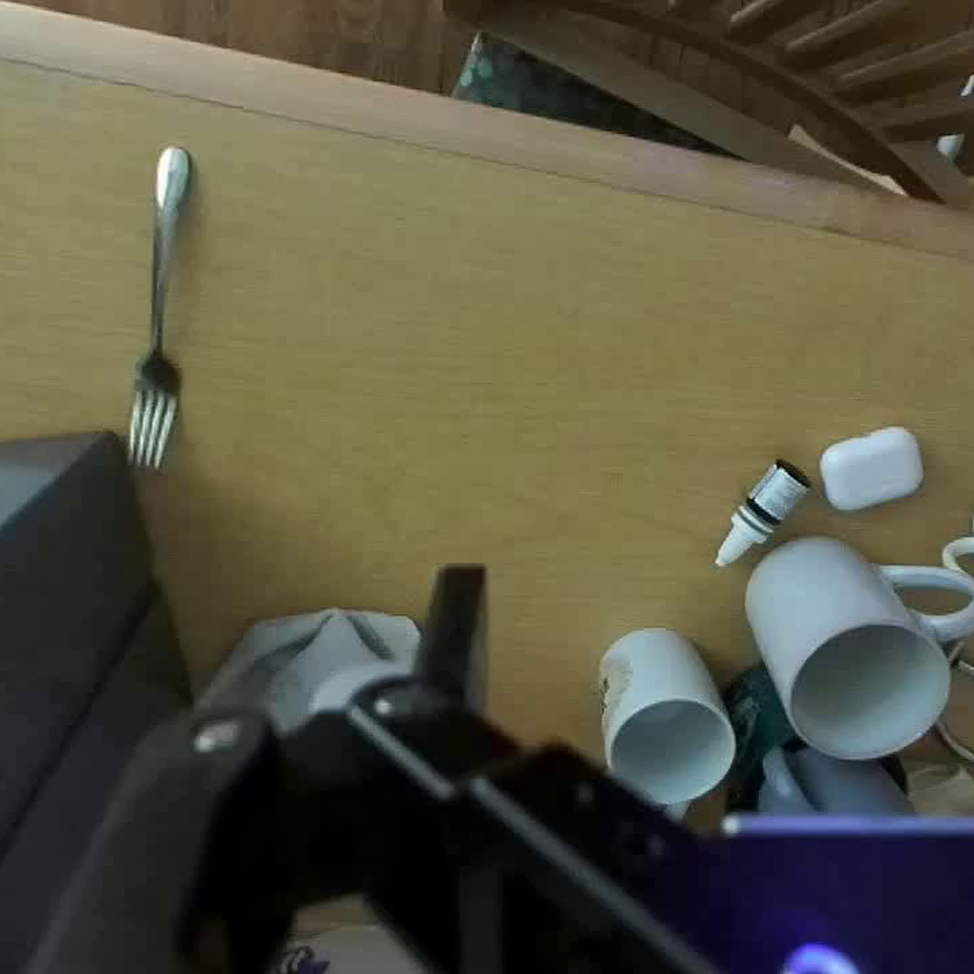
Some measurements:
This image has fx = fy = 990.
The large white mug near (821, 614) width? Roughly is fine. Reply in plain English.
The large white mug near (821, 614): about 11cm.
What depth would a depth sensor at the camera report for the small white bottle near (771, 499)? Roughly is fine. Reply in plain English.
About 58cm.
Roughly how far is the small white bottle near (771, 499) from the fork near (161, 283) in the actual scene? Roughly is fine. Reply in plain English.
Just about 35cm.
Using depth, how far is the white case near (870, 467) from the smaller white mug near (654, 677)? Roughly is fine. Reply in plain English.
It comes to 18cm.
